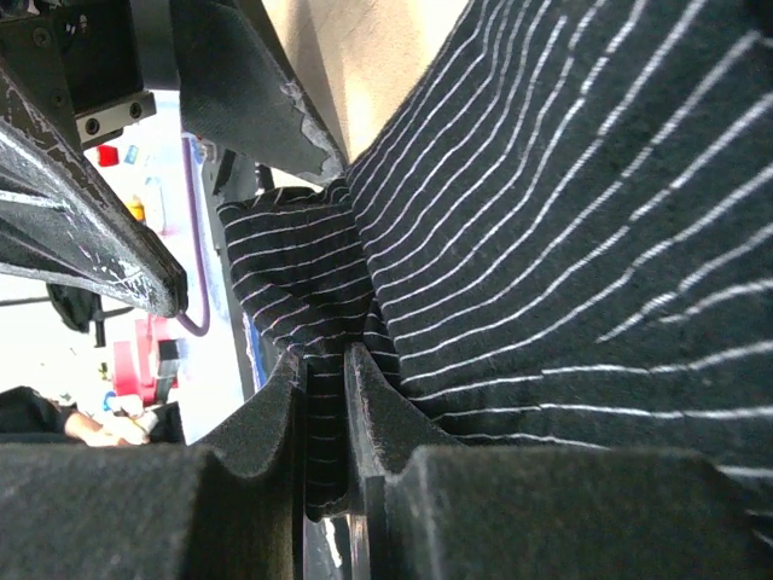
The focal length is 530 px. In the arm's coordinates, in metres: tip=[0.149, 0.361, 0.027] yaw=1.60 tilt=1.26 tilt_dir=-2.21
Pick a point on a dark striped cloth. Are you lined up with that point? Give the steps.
Dark striped cloth: at (565, 248)
Where the gripper would land if it went straight down: (369, 346)
Offset right in the image ≈ 0.069 m
Offset up in the image ≈ 0.040 m
Image right, in the arm's axes = (cos(yaw), sin(yaw)) = (cos(1.60), sin(1.60)) = (-0.029, 1.000)
Image up, in the arm's axes = (-sin(yaw), cos(yaw)) = (-1.000, -0.029)
Move = offset right × image right + offset up × image up = 0.069 × (-0.029, 1.000) + 0.040 × (-1.000, -0.029) = (-0.042, 0.068) m
Goal = tip + move = (0.149, 0.361) + (-0.042, 0.068) = (0.107, 0.429) m
Length of the move = √((-0.042)² + 0.068²) = 0.080 m
Lined up (within 0.02 m)? 0.080 ≥ 0.02, so no
